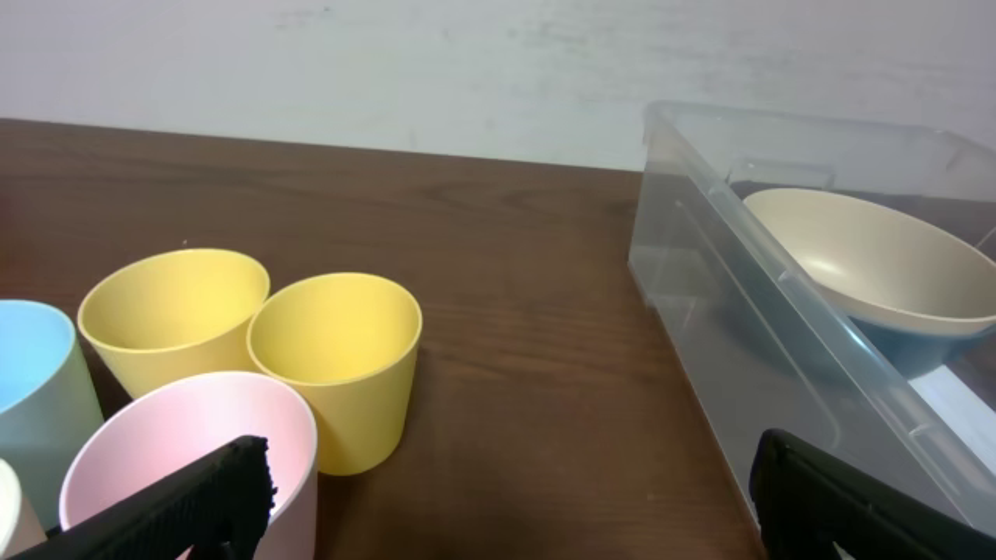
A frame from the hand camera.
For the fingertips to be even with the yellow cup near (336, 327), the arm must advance 16 centimetres.
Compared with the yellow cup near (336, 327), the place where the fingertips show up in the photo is lower.
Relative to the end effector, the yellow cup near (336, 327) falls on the left.
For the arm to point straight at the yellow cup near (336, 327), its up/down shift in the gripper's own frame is 7 centimetres down.
